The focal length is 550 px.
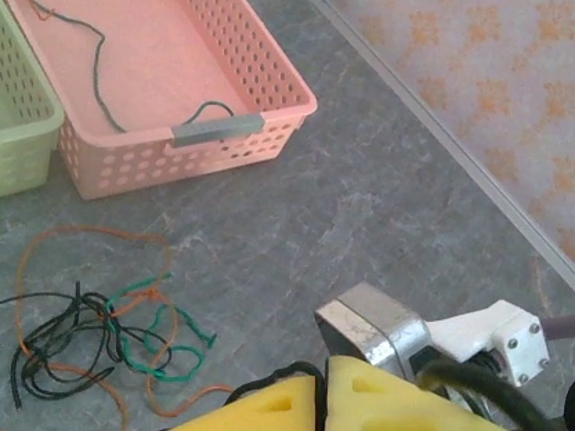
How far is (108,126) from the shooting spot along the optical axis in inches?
19.18

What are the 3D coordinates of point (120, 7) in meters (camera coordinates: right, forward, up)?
(-0.180, 0.586, 0.226)

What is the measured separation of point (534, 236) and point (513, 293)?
115 mm

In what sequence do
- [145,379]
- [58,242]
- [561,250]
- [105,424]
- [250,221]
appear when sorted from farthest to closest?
[561,250] → [250,221] → [58,242] → [145,379] → [105,424]

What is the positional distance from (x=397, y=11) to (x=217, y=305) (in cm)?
54.5

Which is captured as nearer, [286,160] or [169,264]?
[169,264]

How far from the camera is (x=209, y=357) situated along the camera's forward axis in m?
0.404

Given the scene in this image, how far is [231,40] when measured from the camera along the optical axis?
0.563 m

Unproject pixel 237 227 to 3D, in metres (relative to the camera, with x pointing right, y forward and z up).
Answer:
(-0.044, 0.479, -0.010)

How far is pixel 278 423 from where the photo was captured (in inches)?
2.83

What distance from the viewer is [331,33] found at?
0.714m

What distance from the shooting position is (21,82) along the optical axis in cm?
42.0

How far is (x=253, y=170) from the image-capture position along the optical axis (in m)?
0.523

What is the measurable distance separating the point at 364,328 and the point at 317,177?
0.379 metres

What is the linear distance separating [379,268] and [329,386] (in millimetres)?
436

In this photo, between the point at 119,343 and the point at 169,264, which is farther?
the point at 169,264

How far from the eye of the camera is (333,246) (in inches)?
19.84

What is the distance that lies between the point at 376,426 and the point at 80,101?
1.595 ft

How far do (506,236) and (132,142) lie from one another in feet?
1.379

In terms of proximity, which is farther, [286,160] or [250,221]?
[286,160]

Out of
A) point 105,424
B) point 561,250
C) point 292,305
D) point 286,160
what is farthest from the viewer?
point 561,250

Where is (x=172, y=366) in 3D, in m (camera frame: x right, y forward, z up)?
(-0.081, 0.390, -0.106)

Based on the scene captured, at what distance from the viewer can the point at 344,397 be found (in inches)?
2.94
